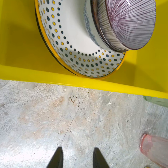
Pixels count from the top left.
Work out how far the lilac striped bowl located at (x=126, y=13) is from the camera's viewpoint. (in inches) 8.8 in
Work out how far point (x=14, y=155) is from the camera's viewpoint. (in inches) 8.0 in
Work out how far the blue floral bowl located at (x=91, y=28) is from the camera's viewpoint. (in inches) 7.2 in
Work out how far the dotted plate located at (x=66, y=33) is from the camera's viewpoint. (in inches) 8.2 in
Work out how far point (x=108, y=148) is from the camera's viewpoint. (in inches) 12.9 in
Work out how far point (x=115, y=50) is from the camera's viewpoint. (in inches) 7.8 in
